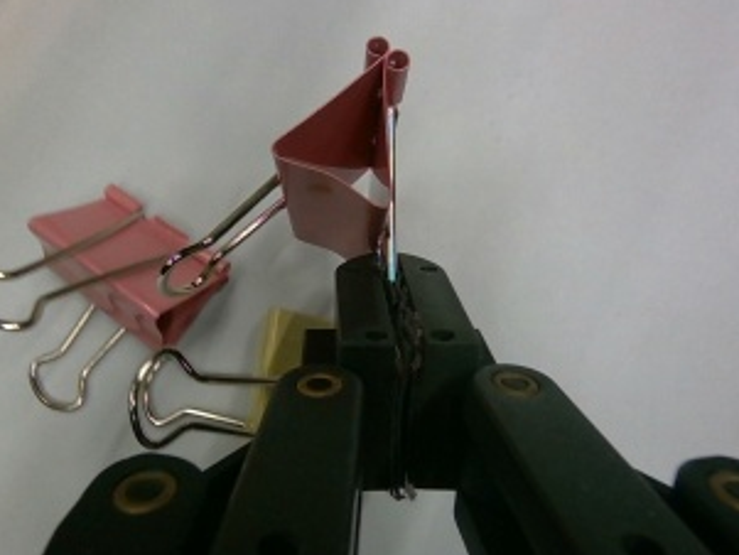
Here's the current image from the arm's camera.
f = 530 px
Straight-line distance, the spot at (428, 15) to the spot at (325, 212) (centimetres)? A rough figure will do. 9
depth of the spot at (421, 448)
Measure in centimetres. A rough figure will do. 8
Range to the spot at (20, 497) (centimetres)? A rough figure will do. 13
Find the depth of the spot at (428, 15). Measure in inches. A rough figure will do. 6
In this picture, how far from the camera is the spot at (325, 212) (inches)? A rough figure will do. 4
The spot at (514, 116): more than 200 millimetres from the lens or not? nope
